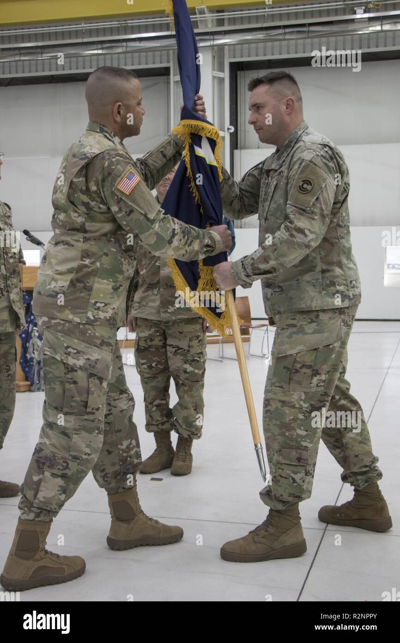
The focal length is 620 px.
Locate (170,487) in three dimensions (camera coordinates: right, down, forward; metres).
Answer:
(-0.15, 0.85, 3.21)

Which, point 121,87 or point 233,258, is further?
point 233,258

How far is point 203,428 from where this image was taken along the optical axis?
443 cm

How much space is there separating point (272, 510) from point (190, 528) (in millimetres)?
448

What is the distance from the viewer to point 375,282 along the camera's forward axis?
1279 cm

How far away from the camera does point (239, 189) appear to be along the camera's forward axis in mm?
2797

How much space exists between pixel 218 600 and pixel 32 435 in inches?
102

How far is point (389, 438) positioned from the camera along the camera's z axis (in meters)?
3.99

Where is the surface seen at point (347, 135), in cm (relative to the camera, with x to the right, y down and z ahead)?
(309, -388, 1302)

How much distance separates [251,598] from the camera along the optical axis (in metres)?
2.04

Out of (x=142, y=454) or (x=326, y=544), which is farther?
(x=142, y=454)

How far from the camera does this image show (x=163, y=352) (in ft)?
11.5

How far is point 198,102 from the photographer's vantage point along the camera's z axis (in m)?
2.79

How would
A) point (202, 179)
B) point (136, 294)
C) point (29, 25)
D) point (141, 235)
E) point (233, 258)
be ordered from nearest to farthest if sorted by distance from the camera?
point (141, 235) < point (202, 179) < point (136, 294) < point (29, 25) < point (233, 258)

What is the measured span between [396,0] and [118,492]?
10.3 meters

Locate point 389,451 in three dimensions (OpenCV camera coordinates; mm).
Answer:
(1133, 776, 3732)

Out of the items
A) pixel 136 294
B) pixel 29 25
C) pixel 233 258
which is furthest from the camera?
pixel 233 258

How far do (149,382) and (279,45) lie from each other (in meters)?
10.9

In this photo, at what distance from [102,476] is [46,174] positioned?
1242 centimetres

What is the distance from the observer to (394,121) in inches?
503

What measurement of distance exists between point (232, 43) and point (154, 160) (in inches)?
378

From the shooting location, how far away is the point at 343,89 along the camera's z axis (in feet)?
42.2

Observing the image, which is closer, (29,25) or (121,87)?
(121,87)
